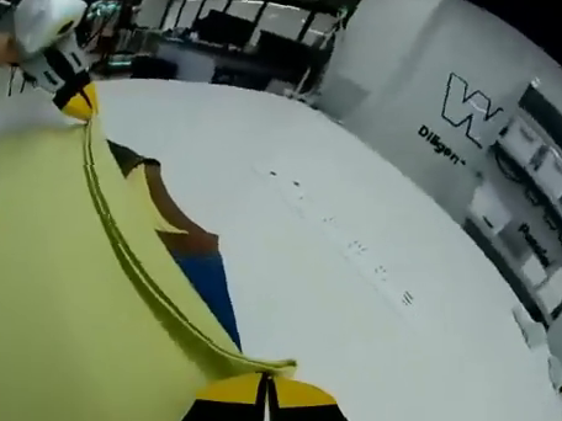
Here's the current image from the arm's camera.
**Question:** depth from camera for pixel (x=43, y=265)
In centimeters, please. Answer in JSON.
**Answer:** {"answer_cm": 11.2}

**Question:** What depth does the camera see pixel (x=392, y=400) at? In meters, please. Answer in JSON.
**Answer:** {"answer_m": 0.145}

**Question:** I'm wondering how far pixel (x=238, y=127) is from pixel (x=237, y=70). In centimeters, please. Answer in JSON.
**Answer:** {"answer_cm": 183.0}

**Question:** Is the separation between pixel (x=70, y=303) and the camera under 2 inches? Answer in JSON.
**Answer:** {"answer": false}

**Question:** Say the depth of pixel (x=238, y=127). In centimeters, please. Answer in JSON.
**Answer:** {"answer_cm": 44.2}

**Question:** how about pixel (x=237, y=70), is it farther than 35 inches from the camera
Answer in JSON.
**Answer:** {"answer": true}

